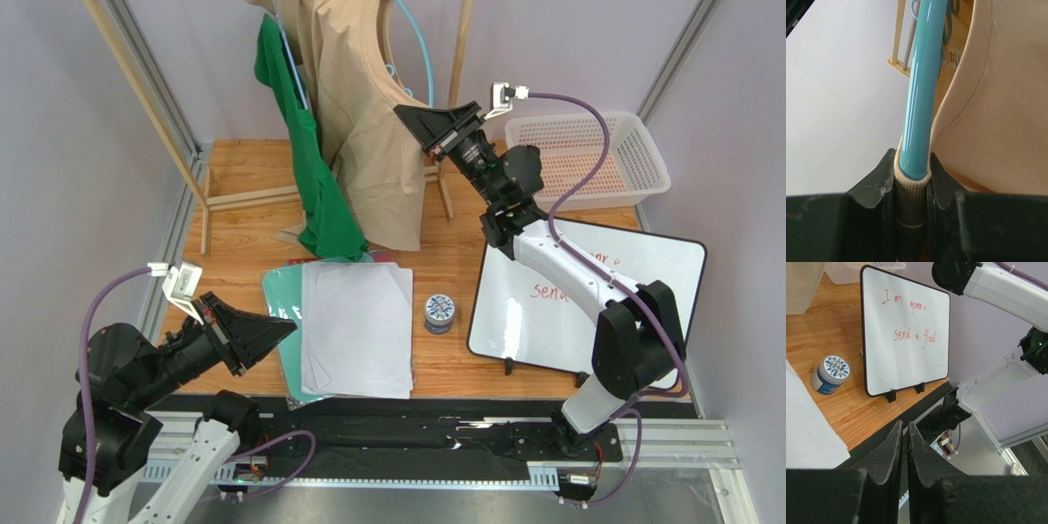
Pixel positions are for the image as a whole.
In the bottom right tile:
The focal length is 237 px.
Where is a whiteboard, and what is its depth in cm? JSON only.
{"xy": [905, 333], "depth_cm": 65.0}
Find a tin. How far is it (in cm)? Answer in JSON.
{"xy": [831, 374], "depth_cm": 48.7}
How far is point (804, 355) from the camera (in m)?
0.550
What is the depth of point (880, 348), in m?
0.580
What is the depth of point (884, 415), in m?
0.625
